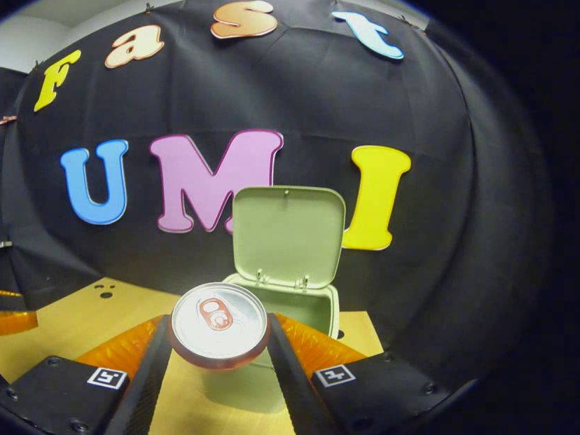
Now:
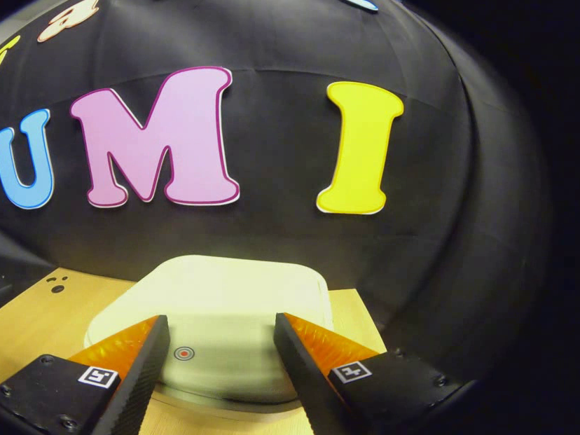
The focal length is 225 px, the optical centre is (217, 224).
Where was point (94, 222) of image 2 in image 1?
[155, 242]
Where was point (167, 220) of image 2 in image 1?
[221, 247]
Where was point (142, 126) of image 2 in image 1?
[212, 173]
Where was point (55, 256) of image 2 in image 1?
[104, 267]
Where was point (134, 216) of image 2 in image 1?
[194, 241]
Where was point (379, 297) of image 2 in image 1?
[386, 319]
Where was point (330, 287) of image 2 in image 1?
[342, 307]
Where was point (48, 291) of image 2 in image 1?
[96, 296]
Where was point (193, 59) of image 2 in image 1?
[254, 120]
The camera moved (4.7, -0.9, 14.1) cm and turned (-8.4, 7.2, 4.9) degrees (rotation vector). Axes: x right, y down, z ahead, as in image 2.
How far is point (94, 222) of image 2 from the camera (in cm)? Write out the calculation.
Match in image 1: (155, 242)
Lens distortion: too large to triangulate
Estimated depth: about 52.3 cm
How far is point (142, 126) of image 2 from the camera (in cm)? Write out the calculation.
Match in image 1: (212, 173)
Lens distortion: too large to triangulate
Estimated depth: about 37.4 cm
